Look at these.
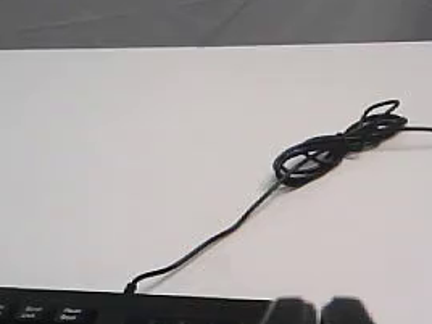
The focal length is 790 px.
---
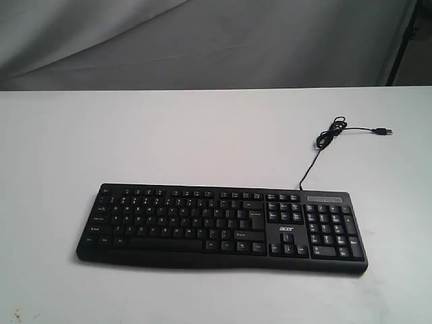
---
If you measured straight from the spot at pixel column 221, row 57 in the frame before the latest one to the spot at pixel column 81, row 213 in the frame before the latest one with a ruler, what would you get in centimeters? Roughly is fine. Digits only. 23
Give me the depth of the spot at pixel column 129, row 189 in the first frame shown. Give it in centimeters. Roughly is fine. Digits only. 51
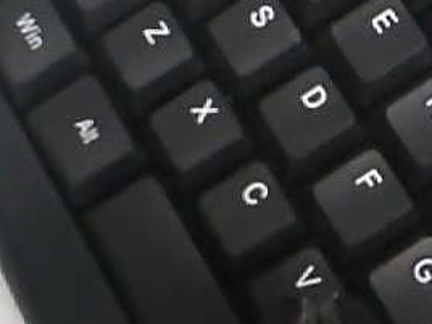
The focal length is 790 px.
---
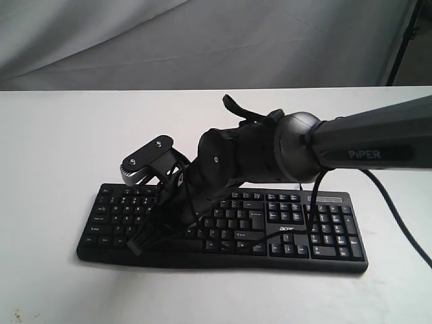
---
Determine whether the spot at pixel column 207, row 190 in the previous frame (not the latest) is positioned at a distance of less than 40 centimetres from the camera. yes
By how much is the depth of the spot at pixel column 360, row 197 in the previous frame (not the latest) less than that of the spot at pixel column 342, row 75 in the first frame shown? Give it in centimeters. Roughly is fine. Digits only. 48
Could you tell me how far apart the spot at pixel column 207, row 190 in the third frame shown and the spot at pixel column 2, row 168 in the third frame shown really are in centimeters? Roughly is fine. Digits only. 4
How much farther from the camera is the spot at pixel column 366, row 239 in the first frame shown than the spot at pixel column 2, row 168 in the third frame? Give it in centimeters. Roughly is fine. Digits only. 27
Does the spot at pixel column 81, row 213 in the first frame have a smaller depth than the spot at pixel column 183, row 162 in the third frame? no
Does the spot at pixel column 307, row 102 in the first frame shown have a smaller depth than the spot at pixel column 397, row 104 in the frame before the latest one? no
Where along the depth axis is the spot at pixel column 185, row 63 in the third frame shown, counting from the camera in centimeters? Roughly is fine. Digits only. 15
